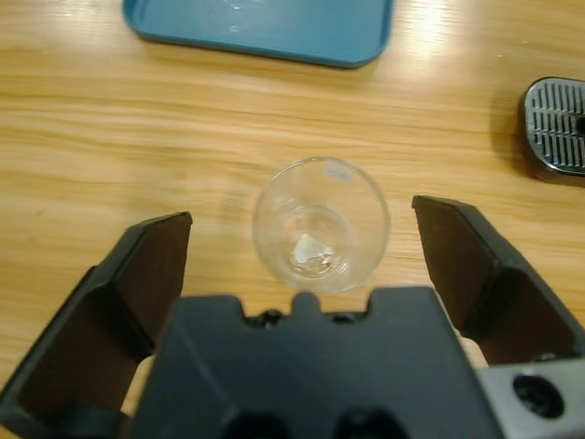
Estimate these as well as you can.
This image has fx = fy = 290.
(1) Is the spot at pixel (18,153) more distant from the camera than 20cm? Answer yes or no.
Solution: Yes
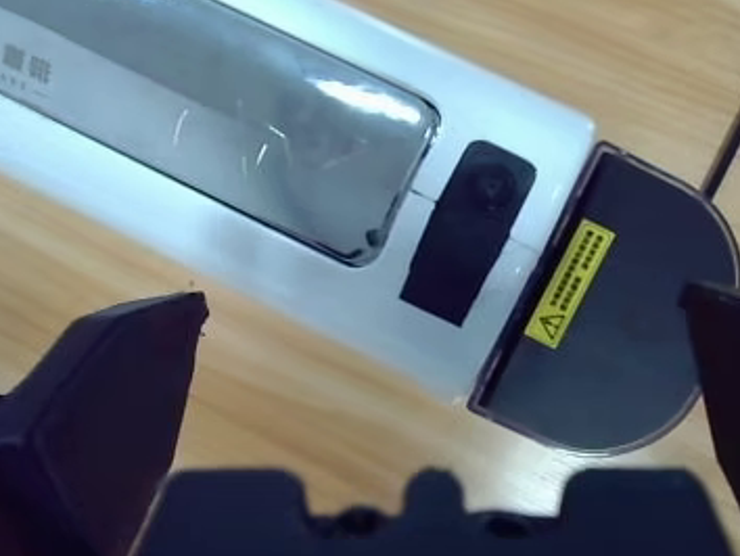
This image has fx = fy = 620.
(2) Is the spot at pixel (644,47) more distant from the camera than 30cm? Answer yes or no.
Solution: Yes
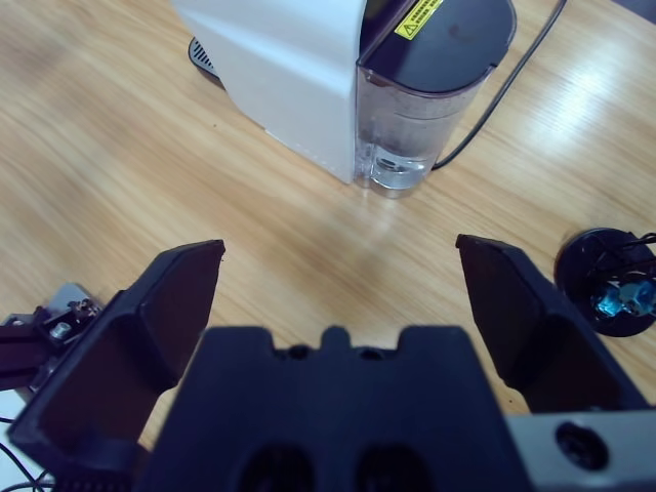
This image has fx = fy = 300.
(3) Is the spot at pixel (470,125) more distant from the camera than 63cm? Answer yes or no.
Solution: No
